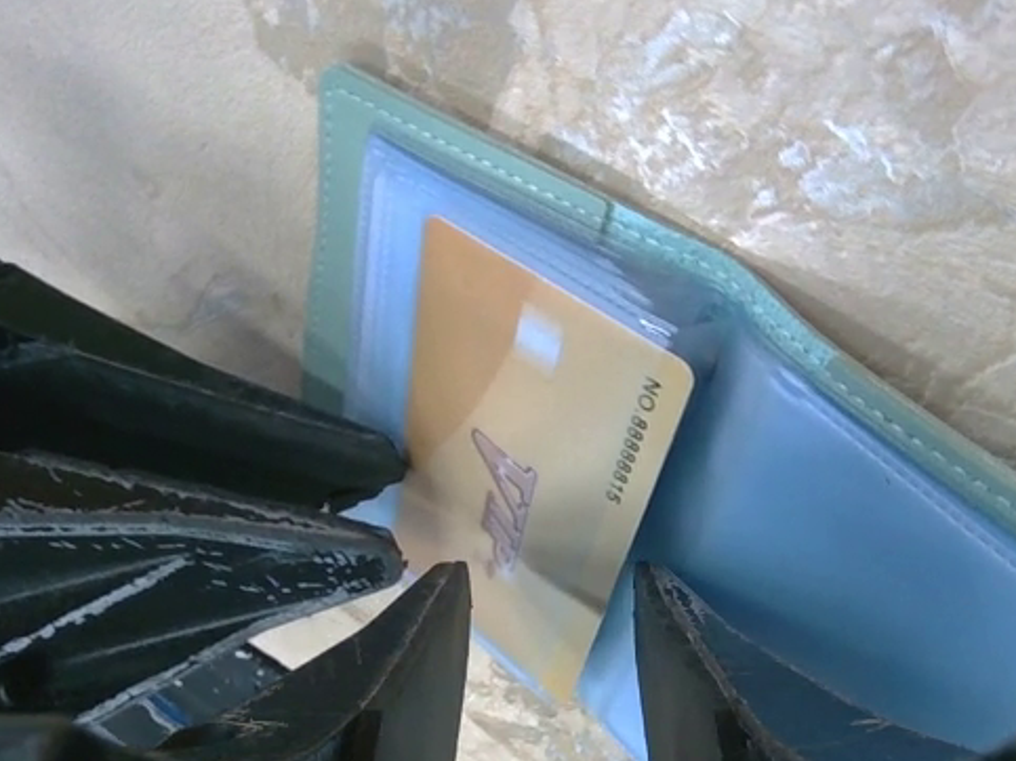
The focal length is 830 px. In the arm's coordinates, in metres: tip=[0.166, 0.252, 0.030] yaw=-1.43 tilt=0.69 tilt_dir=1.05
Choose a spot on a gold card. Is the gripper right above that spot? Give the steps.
Gold card: pixel (545, 408)
Going straight down, the gripper lands at: (569, 564)
Offset right in the picture ≈ -0.004 m
Offset up in the picture ≈ 0.031 m
Picture right, in the arm's axes = (cos(yaw), sin(yaw)) = (cos(-1.43), sin(-1.43)) = (0.140, -0.990)
Picture up, in the arm's axes = (-sin(yaw), cos(yaw)) = (0.990, 0.140)
Move = offset right × picture right + offset up × picture up = -0.004 × (0.140, -0.990) + 0.031 × (0.990, 0.140) = (0.030, 0.008) m
Target = tip + move = (0.166, 0.252) + (0.030, 0.008) = (0.196, 0.260) m
Length of the move = √(0.030² + 0.008²) = 0.031 m
Lined up (within 0.02 m)? 0.031 ≥ 0.02, so no
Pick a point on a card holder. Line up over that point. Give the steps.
Card holder: pixel (855, 535)
Going straight down, the gripper lands at: (569, 564)
Offset right in the picture ≈ 0.049 m
Offset up in the picture ≈ 0.021 m
Picture right, in the arm's axes = (cos(yaw), sin(yaw)) = (cos(-1.43), sin(-1.43)) = (0.140, -0.990)
Picture up, in the arm's axes = (-sin(yaw), cos(yaw)) = (0.990, 0.140)
Move = offset right × picture right + offset up × picture up = 0.049 × (0.140, -0.990) + 0.021 × (0.990, 0.140) = (0.028, -0.046) m
Target = tip + move = (0.166, 0.252) + (0.028, -0.046) = (0.194, 0.206) m
Length of the move = √(0.028² + (-0.046)²) = 0.054 m
Lined up before moving (within 0.02 m)? 0.054 ≥ 0.02, so no
